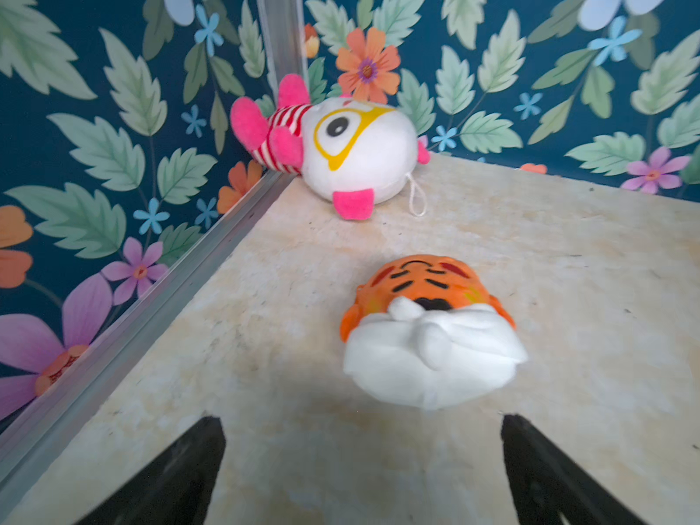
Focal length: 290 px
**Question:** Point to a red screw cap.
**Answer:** I can't see the red screw cap here.

